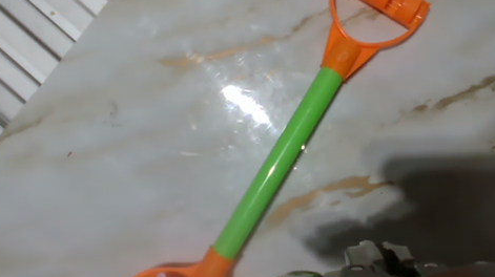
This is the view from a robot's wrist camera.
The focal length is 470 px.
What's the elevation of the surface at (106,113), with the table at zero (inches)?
approximately 0.0 inches
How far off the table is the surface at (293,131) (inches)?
approximately 0.6 inches
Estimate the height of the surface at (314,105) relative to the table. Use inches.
approximately 0.7 inches
